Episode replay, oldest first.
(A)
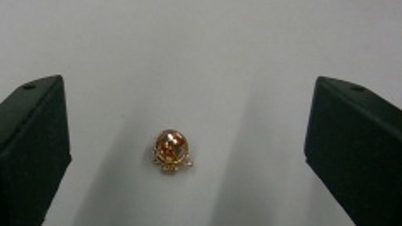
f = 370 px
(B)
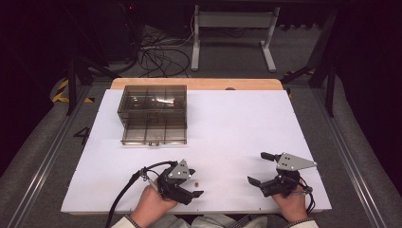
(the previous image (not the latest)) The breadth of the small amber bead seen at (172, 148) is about 1 centimetre.
